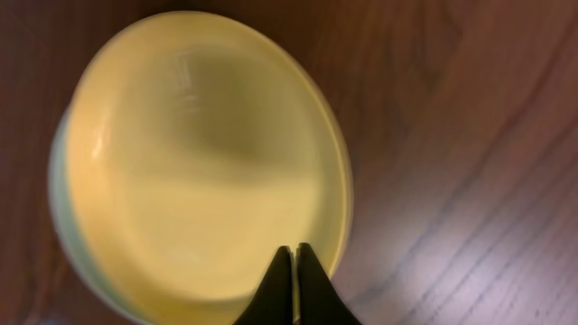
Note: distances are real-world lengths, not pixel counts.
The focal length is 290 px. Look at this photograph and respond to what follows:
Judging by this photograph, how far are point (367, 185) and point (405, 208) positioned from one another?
0.028 metres

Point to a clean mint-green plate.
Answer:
[59,193]

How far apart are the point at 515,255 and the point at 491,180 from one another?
48 millimetres

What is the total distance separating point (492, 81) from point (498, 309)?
138 mm

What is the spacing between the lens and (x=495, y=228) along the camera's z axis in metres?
0.175

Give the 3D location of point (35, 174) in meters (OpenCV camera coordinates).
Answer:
(-0.191, 0.010, 0.221)

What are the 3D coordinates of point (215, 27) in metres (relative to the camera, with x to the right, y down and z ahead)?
(-0.043, -0.081, 0.177)

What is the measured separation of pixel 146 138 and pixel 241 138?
0.064 metres

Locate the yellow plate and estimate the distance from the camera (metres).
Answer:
[200,153], 0.192 metres

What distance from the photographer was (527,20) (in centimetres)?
16.4

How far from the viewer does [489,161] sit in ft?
0.567

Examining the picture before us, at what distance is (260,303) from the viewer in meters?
0.061

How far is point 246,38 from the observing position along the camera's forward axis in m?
0.177

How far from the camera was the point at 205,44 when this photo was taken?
0.179 meters

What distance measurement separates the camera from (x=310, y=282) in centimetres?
7.0

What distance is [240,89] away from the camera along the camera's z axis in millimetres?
182
